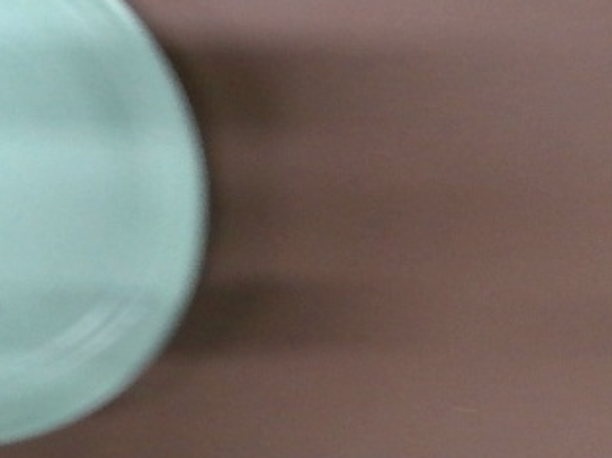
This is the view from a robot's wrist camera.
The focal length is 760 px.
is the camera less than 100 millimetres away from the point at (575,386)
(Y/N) N
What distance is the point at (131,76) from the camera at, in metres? It's 0.246 metres away.
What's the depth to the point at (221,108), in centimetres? Close to 26.6 centimetres.
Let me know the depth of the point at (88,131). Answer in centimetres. Looks like 25.7 centimetres.
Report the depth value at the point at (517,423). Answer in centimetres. 32.7 centimetres or so.
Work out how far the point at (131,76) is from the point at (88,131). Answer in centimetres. My estimate is 2.7 centimetres.
